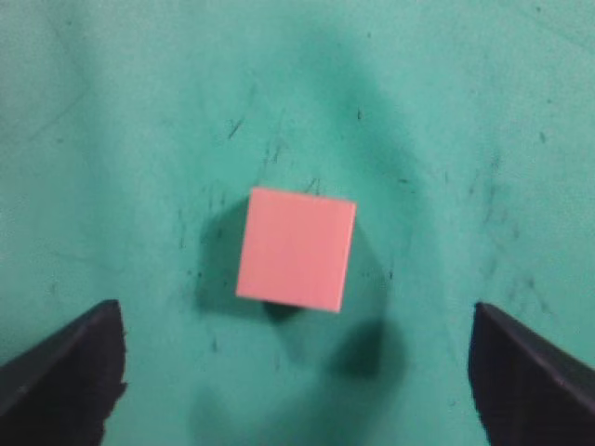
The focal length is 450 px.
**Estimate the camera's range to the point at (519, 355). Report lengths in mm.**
96 mm

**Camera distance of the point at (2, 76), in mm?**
167 mm

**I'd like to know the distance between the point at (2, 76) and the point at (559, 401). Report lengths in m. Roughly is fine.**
0.19 m

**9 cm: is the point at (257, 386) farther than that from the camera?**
yes

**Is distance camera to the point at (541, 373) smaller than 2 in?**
no

